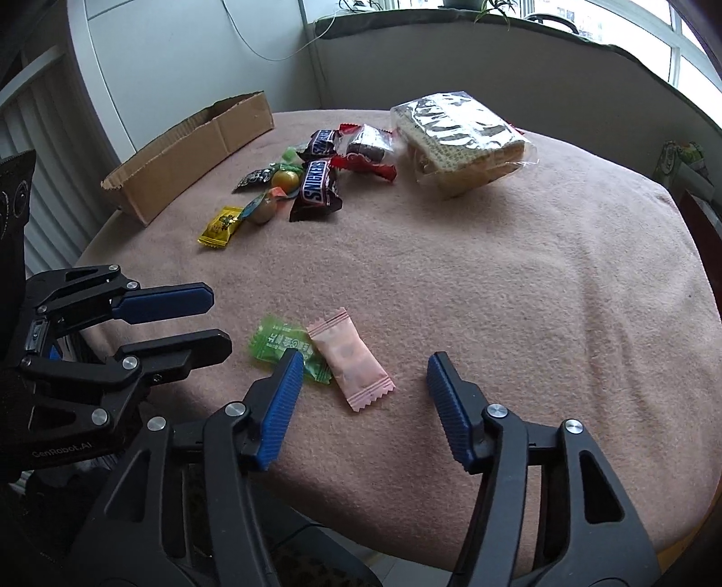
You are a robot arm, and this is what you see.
Find the true width of the pink candy at pixel (349, 367). (in centimeters) 2.0
Who's farther from the camera here, the pink blanket at pixel (518, 280) or the open cardboard box at pixel (189, 153)? open cardboard box
distance from camera to the pink candy at pixel (349, 367) (centimeters)? 12.4
